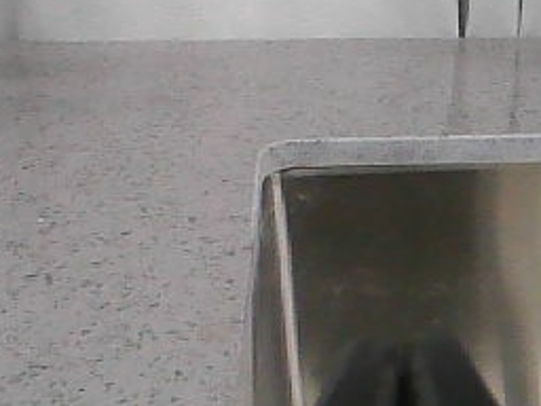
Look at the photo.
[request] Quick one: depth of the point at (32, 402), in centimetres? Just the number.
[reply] 32.4
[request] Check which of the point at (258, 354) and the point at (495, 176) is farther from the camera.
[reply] point at (495, 176)
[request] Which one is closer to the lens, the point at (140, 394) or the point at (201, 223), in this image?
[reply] point at (140, 394)
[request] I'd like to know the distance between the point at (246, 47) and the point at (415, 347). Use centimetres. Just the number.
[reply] 55.4
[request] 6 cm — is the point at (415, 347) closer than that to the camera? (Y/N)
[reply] N
